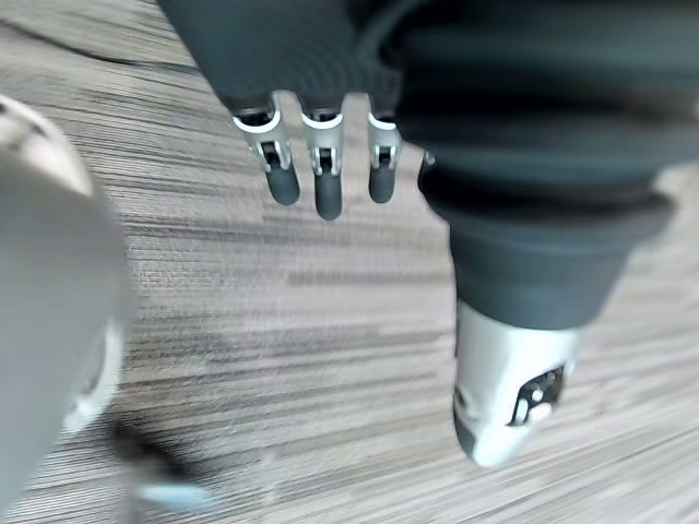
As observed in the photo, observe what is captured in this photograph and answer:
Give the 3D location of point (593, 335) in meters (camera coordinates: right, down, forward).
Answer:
(0.754, 0.206, 1.051)

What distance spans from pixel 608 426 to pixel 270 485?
3.599ft

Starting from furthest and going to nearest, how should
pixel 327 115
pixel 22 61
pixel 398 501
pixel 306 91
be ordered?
pixel 398 501 > pixel 22 61 > pixel 327 115 > pixel 306 91

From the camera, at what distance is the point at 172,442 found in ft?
1.70

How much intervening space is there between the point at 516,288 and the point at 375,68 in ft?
0.16

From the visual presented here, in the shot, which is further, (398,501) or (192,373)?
(398,501)

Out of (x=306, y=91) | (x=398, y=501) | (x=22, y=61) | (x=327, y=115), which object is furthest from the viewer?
(x=398, y=501)

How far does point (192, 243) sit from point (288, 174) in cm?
44.0

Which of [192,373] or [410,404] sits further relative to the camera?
[410,404]

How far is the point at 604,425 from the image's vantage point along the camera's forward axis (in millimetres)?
1061

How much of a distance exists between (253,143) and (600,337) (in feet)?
4.19

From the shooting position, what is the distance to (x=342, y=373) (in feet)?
2.14

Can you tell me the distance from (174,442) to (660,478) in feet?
5.49

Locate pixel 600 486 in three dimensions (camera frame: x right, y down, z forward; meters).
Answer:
(0.770, 0.684, 1.036)

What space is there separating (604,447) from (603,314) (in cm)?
42.5

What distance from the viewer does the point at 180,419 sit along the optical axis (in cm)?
52.3

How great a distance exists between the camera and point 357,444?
0.67 m

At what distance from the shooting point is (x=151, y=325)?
50.5 cm

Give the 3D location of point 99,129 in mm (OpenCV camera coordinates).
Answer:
(-377, -207, 479)

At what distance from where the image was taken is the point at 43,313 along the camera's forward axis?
0.488 ft

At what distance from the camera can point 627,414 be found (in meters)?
1.13

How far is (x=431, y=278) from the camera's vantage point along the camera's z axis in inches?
29.85

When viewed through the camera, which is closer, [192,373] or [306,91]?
[306,91]
